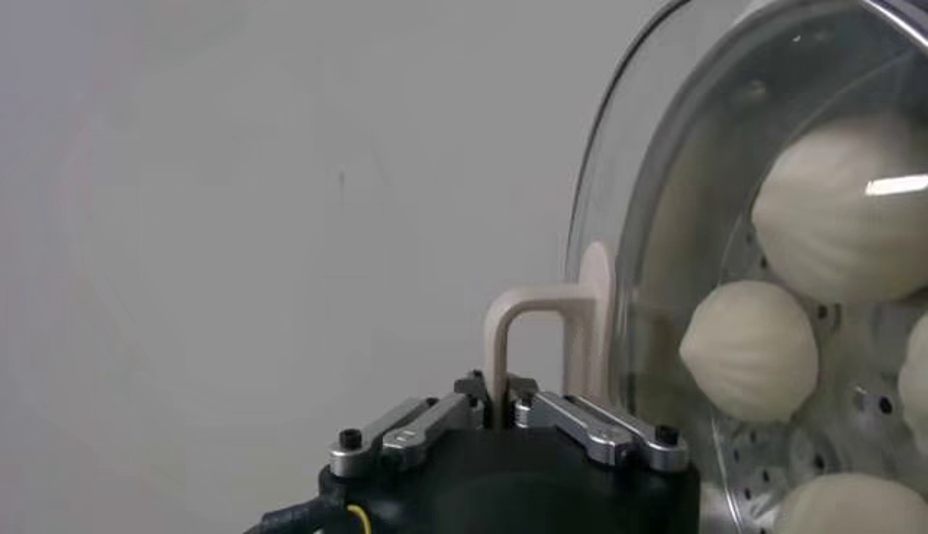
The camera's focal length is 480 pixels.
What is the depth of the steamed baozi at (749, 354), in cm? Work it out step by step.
Physical size ≈ 6.7 cm
Opposite edges: (708, 397), (798, 306)
Apparent size = √((798 − 708)² + (397 − 306)²) = 128 px
Depth = focal length × physical size / apparent size = 480 × 6.7 / 128 = 25.1 cm
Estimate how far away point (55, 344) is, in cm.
49.5
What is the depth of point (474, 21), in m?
0.49
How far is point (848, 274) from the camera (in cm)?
22.0
